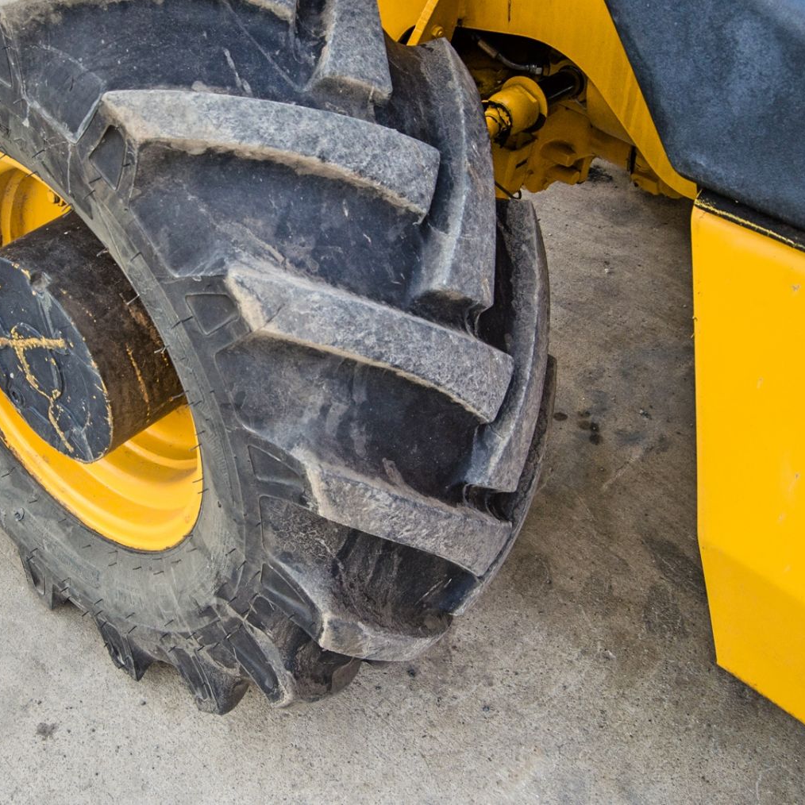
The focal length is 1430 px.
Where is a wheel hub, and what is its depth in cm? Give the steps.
Pixel: (69, 340)
Edges: (11, 243), (127, 438)
Apparent span = √((127 − 11)² + (438 − 243)²) = 227 px
Physical span ≈ 31.7 cm
Depth = focal length × physical span ÷ apparent span = 1430 × 31.7 ÷ 227 = 199.7 cm
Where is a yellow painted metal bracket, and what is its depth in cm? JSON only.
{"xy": [442, 1], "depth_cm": 211.2}
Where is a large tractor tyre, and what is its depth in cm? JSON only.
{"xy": [188, 283], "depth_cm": 166.4}
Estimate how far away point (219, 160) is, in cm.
165.3
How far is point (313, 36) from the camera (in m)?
1.718
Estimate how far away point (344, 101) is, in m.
1.679
